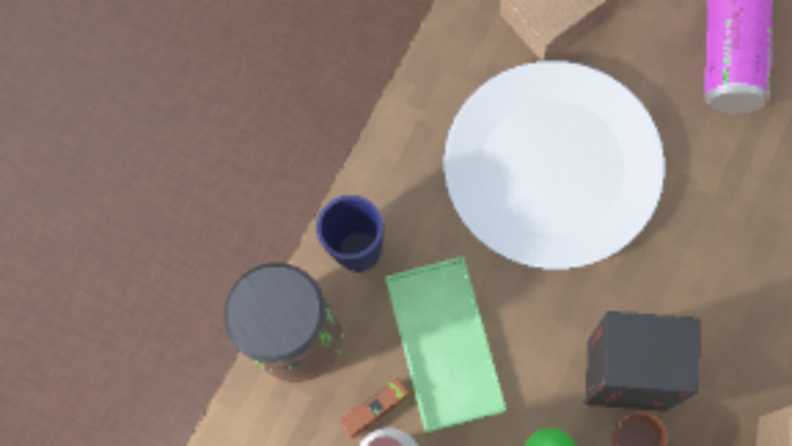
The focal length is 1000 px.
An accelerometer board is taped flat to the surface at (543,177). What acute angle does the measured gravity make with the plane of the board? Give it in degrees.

90

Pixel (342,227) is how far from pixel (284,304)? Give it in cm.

12

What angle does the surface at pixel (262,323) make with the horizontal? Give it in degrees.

0

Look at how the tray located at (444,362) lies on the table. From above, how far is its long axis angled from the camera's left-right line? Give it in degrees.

76

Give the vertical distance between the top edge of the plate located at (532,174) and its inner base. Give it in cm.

1

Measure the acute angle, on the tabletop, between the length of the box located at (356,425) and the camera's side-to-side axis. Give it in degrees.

36

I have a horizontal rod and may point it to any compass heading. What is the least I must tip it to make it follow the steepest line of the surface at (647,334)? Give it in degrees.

0

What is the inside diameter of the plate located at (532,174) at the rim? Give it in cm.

18

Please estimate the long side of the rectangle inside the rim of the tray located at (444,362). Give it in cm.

13

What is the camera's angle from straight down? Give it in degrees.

17

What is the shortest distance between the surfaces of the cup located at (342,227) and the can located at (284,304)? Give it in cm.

3

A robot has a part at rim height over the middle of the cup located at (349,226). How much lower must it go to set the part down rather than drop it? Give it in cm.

7

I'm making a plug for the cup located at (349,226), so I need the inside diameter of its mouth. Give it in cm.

5

